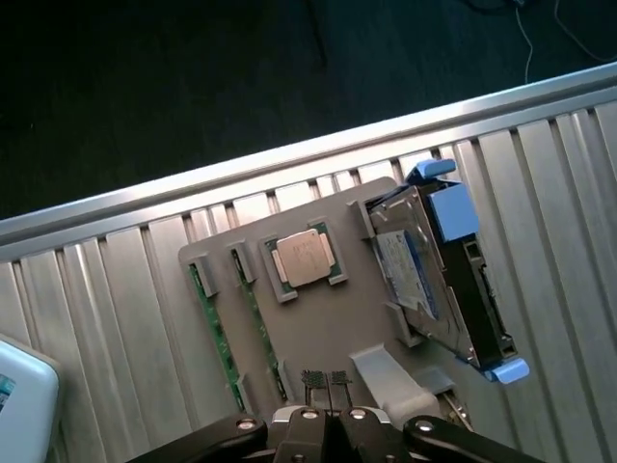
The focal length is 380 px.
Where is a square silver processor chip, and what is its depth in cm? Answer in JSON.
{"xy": [305, 259], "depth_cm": 32.7}
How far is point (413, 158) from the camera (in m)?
0.36
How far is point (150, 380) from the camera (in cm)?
34.0
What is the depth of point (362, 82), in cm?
124.2
